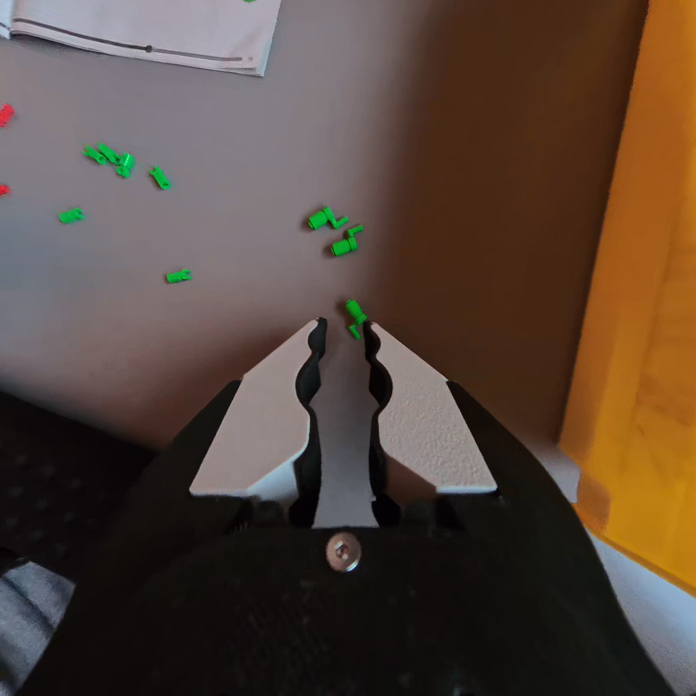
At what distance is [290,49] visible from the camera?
6.89 inches

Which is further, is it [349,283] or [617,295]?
[349,283]

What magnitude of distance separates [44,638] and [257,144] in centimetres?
39.0

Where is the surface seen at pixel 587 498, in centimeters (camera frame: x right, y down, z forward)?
(10.3, 6.5, 12.6)

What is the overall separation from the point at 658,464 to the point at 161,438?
0.821 ft

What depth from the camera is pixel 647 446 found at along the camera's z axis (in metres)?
0.10

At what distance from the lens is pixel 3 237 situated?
0.693ft

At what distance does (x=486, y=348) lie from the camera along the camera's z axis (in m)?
0.16

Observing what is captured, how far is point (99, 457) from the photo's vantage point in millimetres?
186

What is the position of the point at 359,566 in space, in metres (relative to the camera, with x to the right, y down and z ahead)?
(0.002, 0.036, 0.049)

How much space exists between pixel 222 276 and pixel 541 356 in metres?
0.20

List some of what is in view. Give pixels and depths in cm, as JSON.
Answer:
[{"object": "yellow bin", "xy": [640, 263], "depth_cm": 11.8}, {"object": "instruction booklet", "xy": [150, 34], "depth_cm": 18.8}]

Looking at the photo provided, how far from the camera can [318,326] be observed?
0.421ft

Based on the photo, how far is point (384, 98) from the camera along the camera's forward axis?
168mm

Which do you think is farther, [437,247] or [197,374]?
[197,374]

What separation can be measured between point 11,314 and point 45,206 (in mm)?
82

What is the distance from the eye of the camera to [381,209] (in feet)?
0.56

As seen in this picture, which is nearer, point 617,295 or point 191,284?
point 617,295
